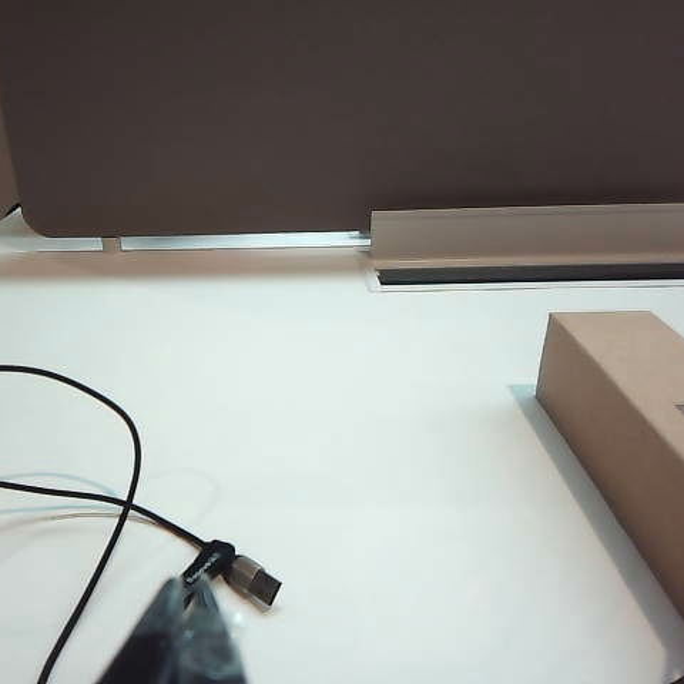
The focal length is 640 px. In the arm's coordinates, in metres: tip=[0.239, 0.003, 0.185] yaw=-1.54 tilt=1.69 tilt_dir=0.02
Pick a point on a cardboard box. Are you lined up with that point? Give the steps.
Cardboard box: at (626, 426)
Where the gripper would land if it went straight down: below the picture
Error right in the picture ≈ 0.197 m
Error up in the picture ≈ 0.225 m
Picture right, in the arm's axes = (cos(yaw), sin(yaw)) = (cos(-1.54), sin(-1.54)) = (0.031, -1.000)
Picture up, in the arm's axes = (-sin(yaw), cos(yaw)) = (1.000, 0.031)
Move = error right × picture right + error up × picture up = 0.197 × (0.031, -1.000) + 0.225 × (1.000, 0.031) = (0.231, -0.190) m
New position = tip + move = (0.239, 0.003) + (0.231, -0.190) = (0.470, -0.187) m
Distance to move = √(0.231² + (-0.190)²) = 0.299 m
Lined up (within 0.02 m)? 0.299 ≥ 0.02, so no
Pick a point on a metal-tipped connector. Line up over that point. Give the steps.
Metal-tipped connector: at (254, 579)
Where the gripper would land if it went straight down: below the picture
Error right in the picture ≈ 0.002 m
Error up in the picture ≈ 0.169 m
Picture right, in the arm's axes = (cos(yaw), sin(yaw)) = (cos(-1.54), sin(-1.54)) = (0.031, -1.000)
Picture up, in the arm's axes = (-sin(yaw), cos(yaw)) = (1.000, 0.031)
Move = error right × picture right + error up × picture up = 0.002 × (0.031, -1.000) + 0.169 × (1.000, 0.031) = (0.169, 0.003) m
New position = tip + move = (0.239, 0.003) + (0.169, 0.003) = (0.408, 0.006) m
Distance to move = √(0.169² + 0.003²) = 0.169 m
Lined up already (within 0.02 m)? 0.169 ≥ 0.02, so no
